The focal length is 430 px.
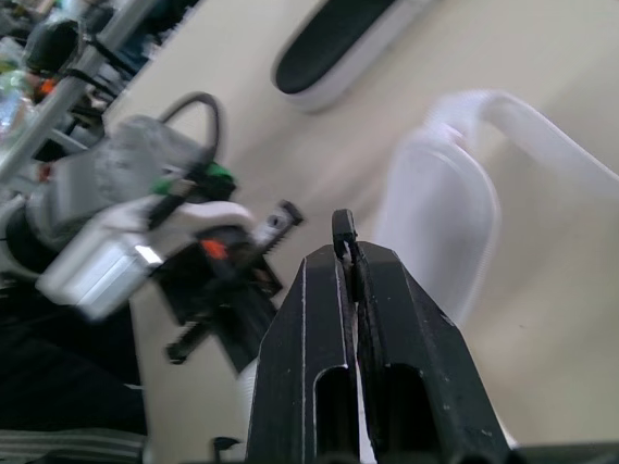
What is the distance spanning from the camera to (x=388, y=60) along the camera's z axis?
310 mm

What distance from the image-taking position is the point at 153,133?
0.244 m

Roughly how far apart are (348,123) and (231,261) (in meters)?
0.162

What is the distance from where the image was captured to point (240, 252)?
0.202 metres

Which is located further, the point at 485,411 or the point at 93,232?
the point at 93,232

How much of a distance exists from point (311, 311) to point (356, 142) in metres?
0.241

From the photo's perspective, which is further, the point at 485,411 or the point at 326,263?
the point at 326,263

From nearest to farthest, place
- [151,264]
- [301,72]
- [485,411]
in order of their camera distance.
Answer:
[485,411] < [151,264] < [301,72]

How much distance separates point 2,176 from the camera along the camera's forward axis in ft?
3.697

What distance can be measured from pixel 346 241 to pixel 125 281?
11.2 cm

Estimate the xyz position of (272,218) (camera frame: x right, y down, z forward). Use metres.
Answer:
(-0.017, -0.006, 0.198)

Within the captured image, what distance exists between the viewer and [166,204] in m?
0.192

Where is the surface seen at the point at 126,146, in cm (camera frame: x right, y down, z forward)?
(-10.7, -5.0, 25.0)

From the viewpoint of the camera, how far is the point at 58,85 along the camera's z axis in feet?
3.608

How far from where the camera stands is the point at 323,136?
0.323 metres

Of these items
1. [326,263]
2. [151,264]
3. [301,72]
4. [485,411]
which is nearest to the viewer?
[485,411]

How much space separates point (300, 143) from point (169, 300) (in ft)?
0.580

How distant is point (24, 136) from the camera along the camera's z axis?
3.629 feet

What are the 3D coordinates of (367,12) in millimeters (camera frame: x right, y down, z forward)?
(41, -157, 299)

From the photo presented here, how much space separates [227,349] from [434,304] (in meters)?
0.148

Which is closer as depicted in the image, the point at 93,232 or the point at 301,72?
the point at 93,232

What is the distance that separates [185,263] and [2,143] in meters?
1.212

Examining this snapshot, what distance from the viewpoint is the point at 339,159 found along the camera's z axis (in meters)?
0.302
